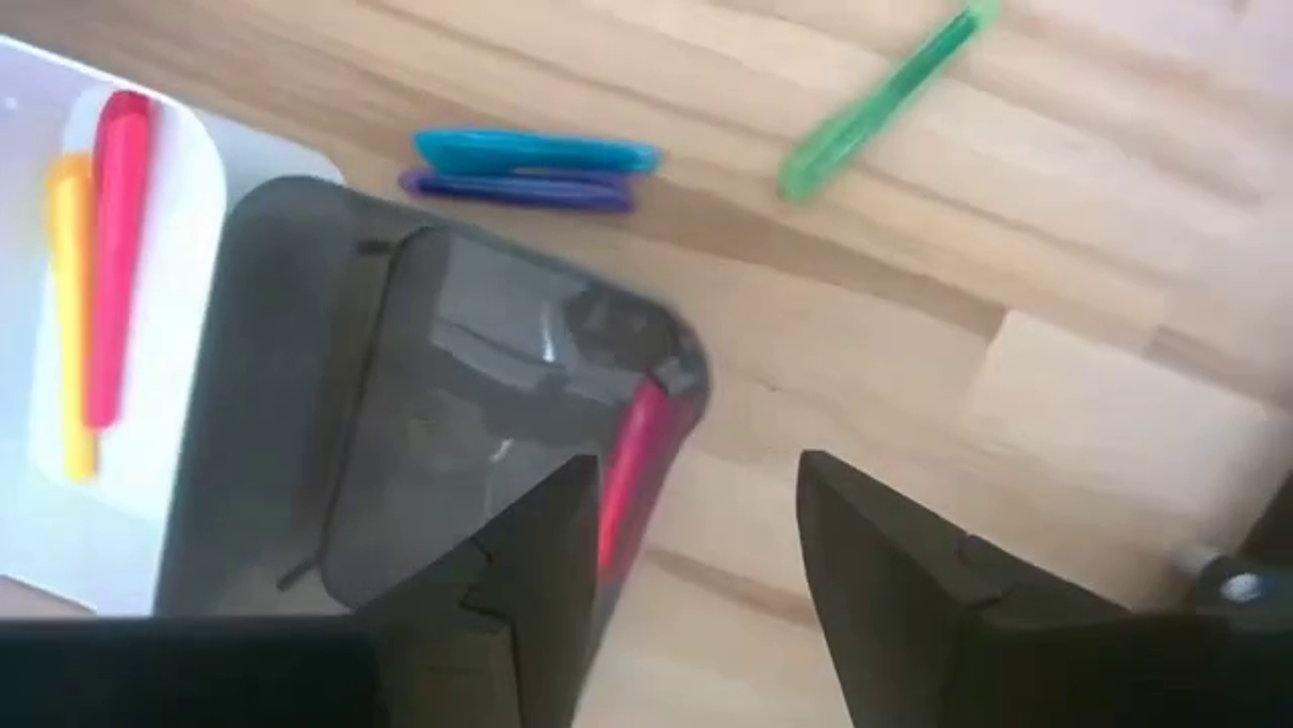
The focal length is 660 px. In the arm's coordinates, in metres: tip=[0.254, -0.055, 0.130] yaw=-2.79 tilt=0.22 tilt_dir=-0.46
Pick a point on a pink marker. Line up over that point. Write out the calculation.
Pink marker: pixel (124, 140)
Spot straight below the gripper: (726, 341)
Gap right in the picture ≈ -0.227 m
Gap up in the picture ≈ 0.074 m
Picture right, in the arm's axes = (cos(yaw), sin(yaw)) = (cos(-2.79), sin(-2.79)) = (-0.939, -0.344)
Picture up, in the arm's axes = (-sin(yaw), cos(yaw)) = (0.344, -0.939)
Move = gap right × picture right + gap up × picture up = -0.227 × (-0.939, -0.344) + 0.074 × (0.344, -0.939) = (0.239, 0.009) m
Goal = tip + move = (0.254, -0.055) + (0.239, 0.009) = (0.493, -0.046) m
Length of the move = √(0.239² + 0.009²) = 0.239 m
Already lined up (within 0.02 m)? 0.239 ≥ 0.02, so no
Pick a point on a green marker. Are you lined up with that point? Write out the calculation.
Green marker: pixel (823, 152)
Spot straight below the gripper: (726, 341)
Gap right in the picture ≈ 0.033 m
Gap up in the picture ≈ 0.070 m
Picture right, in the arm's axes = (cos(yaw), sin(yaw)) = (cos(-2.79), sin(-2.79)) = (-0.939, -0.344)
Picture up, in the arm's axes = (-sin(yaw), cos(yaw)) = (0.344, -0.939)
Move = gap right × picture right + gap up × picture up = 0.033 × (-0.939, -0.344) + 0.070 × (0.344, -0.939) = (-0.007, -0.077) m
Goal = tip + move = (0.254, -0.055) + (-0.007, -0.077) = (0.247, -0.132) m
Length of the move = √((-0.007)² + (-0.077)²) = 0.077 m
Lined up (within 0.02 m)? 0.077 ≥ 0.02, so no
